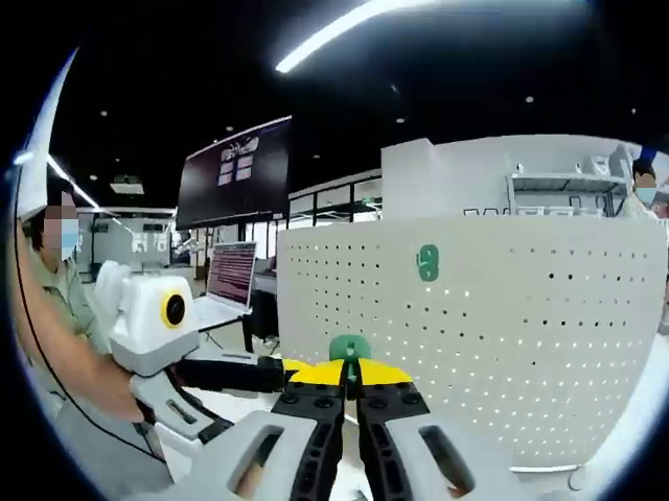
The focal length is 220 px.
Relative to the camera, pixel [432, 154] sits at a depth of 259.6 cm.
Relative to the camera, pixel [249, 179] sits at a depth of 63.4 cm.
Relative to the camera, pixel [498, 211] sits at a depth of 210.4 cm.
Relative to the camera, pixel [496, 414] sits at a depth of 18.5 cm.
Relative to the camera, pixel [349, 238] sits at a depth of 34.5 cm.
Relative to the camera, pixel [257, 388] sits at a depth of 15.2 cm.
